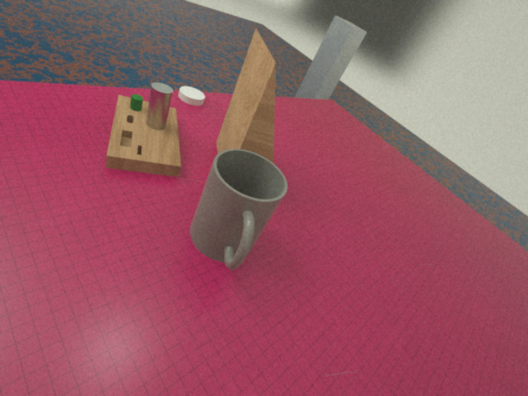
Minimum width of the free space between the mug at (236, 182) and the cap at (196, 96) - 28.3 centimetres
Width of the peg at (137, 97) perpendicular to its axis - 1.7 centimetres
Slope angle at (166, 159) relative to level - 0 degrees
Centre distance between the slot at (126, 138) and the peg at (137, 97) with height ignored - 8.5 centimetres
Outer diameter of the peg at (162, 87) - 2.9 centimetres
